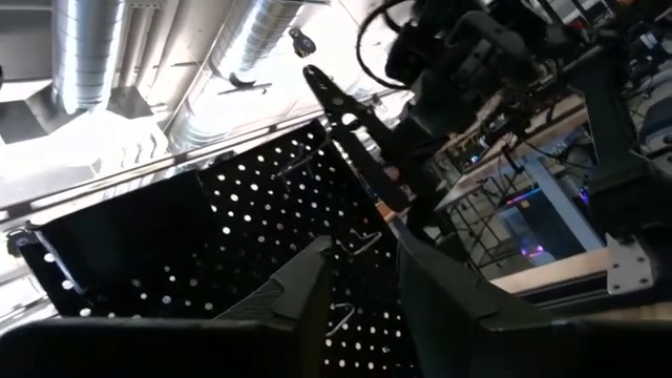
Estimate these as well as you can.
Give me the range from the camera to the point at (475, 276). About 7.6 cm from the camera.
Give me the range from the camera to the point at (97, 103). About 239.8 cm from the camera.
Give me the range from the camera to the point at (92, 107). About 241.7 cm from the camera.
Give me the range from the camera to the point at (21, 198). About 254.6 cm from the camera.
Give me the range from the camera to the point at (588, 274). About 51.8 cm from the camera.
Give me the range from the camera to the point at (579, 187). About 198.2 cm from the camera.
